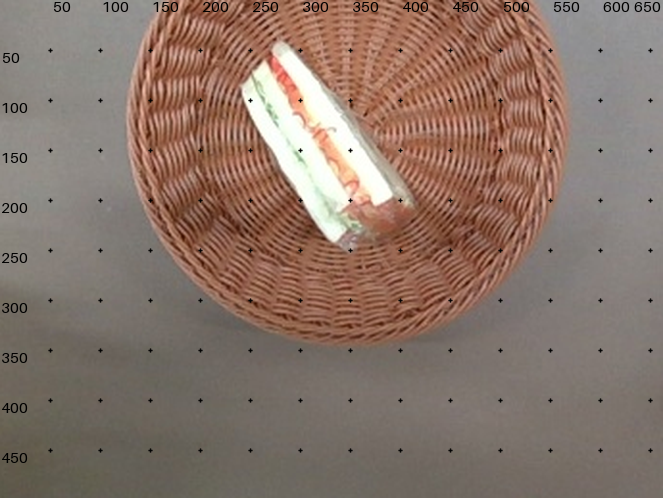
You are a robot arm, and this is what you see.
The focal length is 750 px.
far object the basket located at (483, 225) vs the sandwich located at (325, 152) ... the basket
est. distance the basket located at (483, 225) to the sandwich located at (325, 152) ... 5.8 inches
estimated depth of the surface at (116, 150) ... 22.2 inches
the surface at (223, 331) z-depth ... 23.6 inches
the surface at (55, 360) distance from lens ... 24.1 inches
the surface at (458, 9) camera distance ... 20.2 inches
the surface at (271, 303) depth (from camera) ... 21.5 inches
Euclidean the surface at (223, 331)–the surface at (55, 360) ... 5.6 inches
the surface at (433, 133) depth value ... 21.1 inches
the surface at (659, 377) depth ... 23.6 inches
